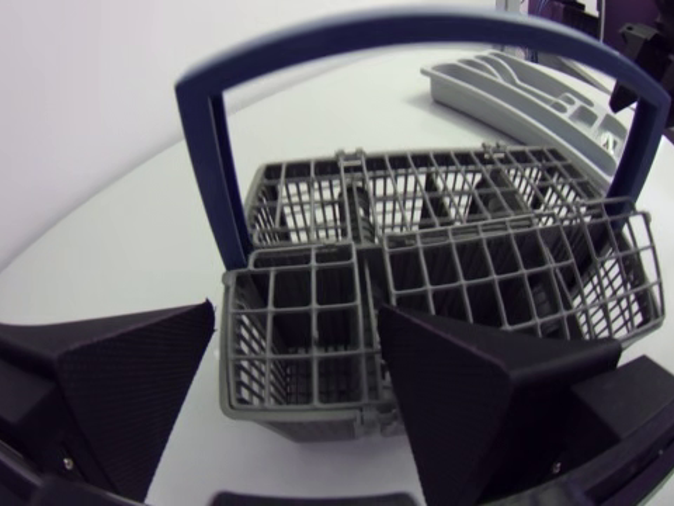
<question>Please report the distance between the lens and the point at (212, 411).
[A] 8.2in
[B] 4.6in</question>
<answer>A</answer>
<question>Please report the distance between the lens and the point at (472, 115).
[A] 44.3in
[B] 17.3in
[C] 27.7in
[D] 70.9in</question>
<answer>B</answer>
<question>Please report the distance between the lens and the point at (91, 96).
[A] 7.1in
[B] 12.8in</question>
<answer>B</answer>
